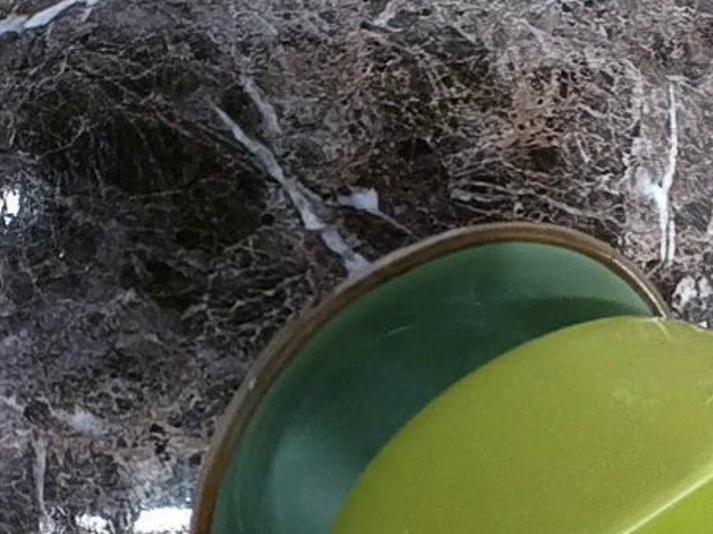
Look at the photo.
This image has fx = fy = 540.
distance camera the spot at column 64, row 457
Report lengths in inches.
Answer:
5.1 inches
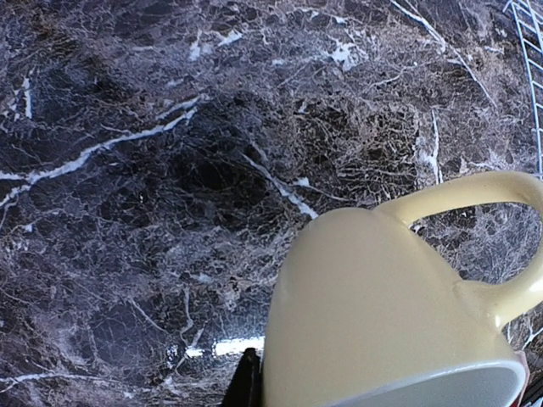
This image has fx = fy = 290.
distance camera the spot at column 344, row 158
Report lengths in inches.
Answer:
8.3 inches
